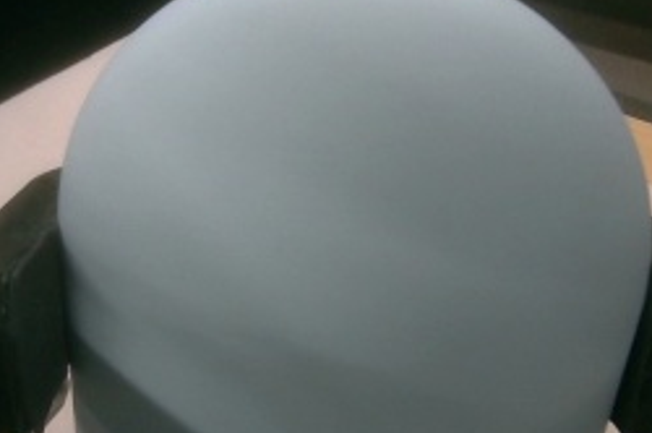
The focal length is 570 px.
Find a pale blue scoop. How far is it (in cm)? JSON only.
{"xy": [355, 217], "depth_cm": 6.5}
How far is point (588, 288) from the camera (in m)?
0.067
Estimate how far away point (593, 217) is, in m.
0.066
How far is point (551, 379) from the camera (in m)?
0.067
